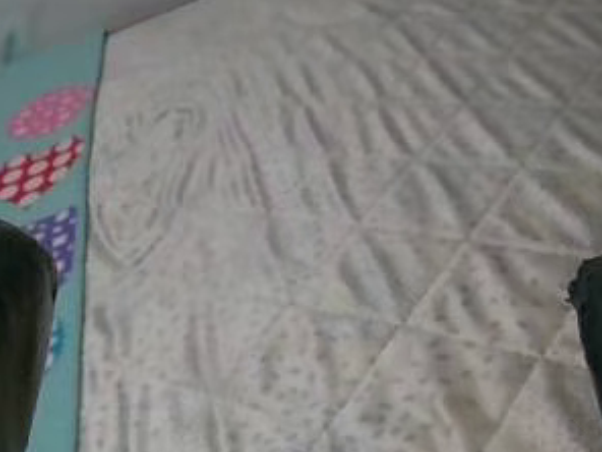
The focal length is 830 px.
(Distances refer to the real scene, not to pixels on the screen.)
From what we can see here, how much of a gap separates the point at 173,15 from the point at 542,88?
0.679 metres

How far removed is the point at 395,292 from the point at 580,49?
360 mm

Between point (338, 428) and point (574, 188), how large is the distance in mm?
273

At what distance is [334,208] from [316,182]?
5.4cm

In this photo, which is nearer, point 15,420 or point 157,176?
point 15,420

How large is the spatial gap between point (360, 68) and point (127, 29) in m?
0.518

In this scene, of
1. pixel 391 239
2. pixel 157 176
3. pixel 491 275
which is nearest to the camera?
pixel 491 275

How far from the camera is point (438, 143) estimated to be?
2.473 ft

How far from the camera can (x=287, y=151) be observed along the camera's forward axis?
828mm

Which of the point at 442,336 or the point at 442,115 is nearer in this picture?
the point at 442,336

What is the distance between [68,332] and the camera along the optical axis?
0.699 meters

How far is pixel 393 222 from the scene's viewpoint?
679 mm

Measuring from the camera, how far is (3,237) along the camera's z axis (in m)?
0.089

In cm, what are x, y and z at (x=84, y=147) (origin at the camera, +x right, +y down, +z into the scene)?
(-26.2, -9.4, 98.0)

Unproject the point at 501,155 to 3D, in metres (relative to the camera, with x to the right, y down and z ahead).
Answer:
(0.170, -0.059, 0.709)

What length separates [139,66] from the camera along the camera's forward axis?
1.141m

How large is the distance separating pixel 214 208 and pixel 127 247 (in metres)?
0.092

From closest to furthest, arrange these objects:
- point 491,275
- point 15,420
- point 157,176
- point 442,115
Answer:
1. point 15,420
2. point 491,275
3. point 442,115
4. point 157,176

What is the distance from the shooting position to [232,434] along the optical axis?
21.59 inches

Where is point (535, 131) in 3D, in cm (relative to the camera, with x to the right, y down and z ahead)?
(20.3, -8.1, 72.6)

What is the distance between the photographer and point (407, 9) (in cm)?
101.5

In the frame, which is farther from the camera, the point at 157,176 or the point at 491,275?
the point at 157,176

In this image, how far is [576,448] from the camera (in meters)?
0.466
